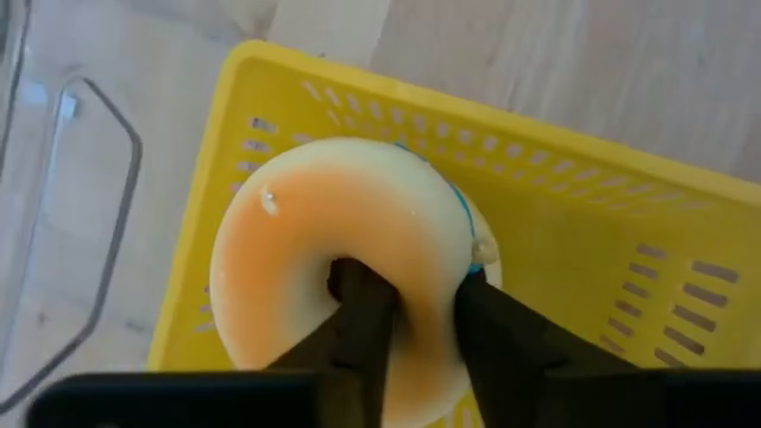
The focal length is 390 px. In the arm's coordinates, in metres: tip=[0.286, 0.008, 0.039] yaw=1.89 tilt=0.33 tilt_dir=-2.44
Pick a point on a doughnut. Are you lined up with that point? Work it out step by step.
Doughnut: pixel (339, 238)
Spot straight below the gripper: (419, 285)
Gap right in the picture: about -0.018 m
Gap up in the picture: about 0.014 m
Picture right, in the arm's axes = (cos(yaw), sin(yaw)) = (cos(1.89), sin(1.89)) = (-0.314, 0.949)
Picture up, in the arm's axes = (-sin(yaw), cos(yaw)) = (-0.949, -0.314)
Move = gap right * picture right + gap up * picture up = -0.018 * (-0.314, 0.949) + 0.014 * (-0.949, -0.314) = (-0.008, -0.021) m
Goal = tip + move = (0.286, 0.008) + (-0.008, -0.021) = (0.278, -0.013) m
Length of the move = sqrt((-0.008)^2 + (-0.021)^2) = 0.022 m
Lined up (within 0.02 m)? 0.022 >= 0.02, so no
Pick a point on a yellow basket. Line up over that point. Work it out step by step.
Yellow basket: pixel (618, 238)
Spot straight below the gripper: (419, 285)
Gap right in the picture: about 0.072 m
Gap up in the picture: about 0.010 m
Picture right, in the arm's axes = (cos(yaw), sin(yaw)) = (cos(1.89), sin(1.89)) = (-0.314, 0.949)
Picture up, in the arm's axes = (-sin(yaw), cos(yaw)) = (-0.949, -0.314)
Move = gap right * picture right + gap up * picture up = 0.072 * (-0.314, 0.949) + 0.010 * (-0.949, -0.314) = (-0.032, 0.065) m
Goal = tip + move = (0.286, 0.008) + (-0.032, 0.065) = (0.254, 0.073) m
Length of the move = sqrt((-0.032)^2 + 0.065^2) = 0.072 m
Already lined up (within 0.02 m)? 0.072 >= 0.02, so no
